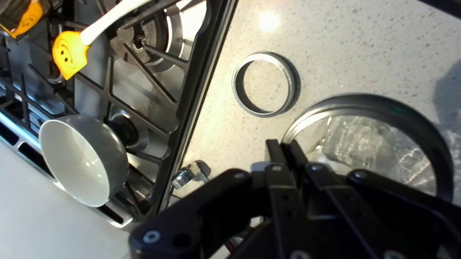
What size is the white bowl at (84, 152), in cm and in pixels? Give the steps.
Physical size: about 16.3 cm
Edges: (54, 119), (116, 192)
Apparent size = sqrt((116 - 54)^2 + (192 - 119)^2) = 96 px
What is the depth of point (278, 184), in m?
0.109
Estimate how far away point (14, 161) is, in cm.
64.9
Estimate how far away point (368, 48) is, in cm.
28.9
